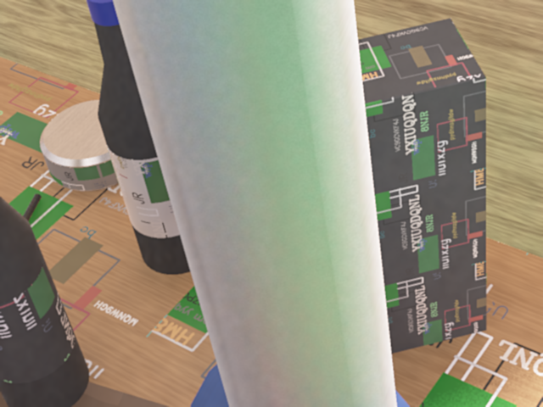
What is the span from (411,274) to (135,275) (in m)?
0.23

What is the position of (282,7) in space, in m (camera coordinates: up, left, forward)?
(0.059, -0.003, 0.325)

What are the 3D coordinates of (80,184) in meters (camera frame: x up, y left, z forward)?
(0.016, 0.156, 0.883)

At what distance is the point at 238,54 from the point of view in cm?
33.1

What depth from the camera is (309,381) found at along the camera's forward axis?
0.44 m

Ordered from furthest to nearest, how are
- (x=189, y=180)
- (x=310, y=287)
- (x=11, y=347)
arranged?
(x=11, y=347)
(x=310, y=287)
(x=189, y=180)

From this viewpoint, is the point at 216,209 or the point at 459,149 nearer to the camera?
the point at 216,209

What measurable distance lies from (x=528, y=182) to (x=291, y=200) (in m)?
0.61

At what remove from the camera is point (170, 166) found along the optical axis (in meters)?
0.38

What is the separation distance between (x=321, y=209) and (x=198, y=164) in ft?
0.16

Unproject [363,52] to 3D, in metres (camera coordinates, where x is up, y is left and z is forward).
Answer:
(0.086, -0.052, 0.616)

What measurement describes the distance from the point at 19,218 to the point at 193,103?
1.079 feet

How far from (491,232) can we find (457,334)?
0.31 metres

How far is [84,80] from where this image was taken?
4.198ft

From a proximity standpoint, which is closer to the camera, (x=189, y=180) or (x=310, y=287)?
(x=189, y=180)

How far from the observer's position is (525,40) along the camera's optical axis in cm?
84.7

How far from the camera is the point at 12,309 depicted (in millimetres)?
654

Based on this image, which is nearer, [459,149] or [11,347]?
[459,149]

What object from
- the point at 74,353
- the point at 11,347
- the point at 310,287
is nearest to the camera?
the point at 310,287

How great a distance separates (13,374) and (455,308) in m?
0.29

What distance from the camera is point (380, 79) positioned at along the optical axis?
596mm

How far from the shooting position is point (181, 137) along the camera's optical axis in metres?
0.36

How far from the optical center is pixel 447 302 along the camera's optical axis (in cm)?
70.4
